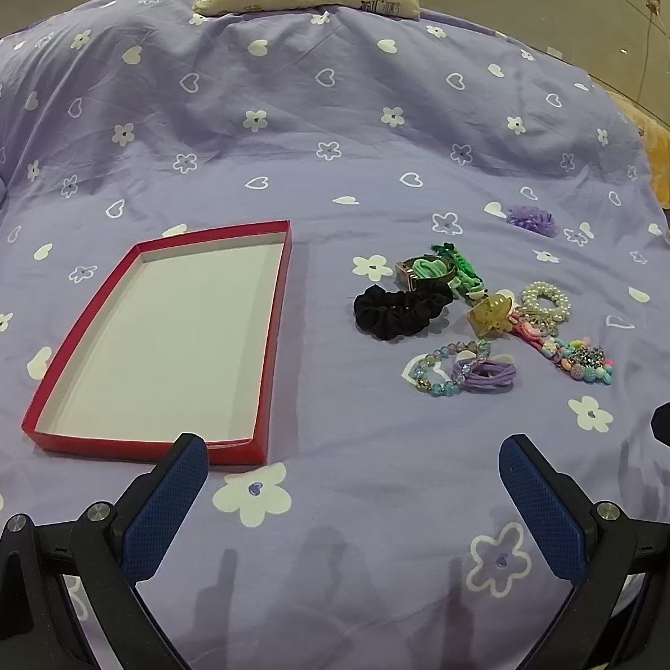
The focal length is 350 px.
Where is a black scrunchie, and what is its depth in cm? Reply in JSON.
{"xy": [384, 314], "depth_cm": 28.2}
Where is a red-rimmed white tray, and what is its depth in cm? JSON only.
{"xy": [171, 350], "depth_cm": 27.3}
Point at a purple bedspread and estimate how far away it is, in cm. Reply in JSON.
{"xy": [375, 563], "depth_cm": 14.4}
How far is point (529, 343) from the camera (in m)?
0.29
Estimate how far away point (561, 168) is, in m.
0.56
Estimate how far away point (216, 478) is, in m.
0.17
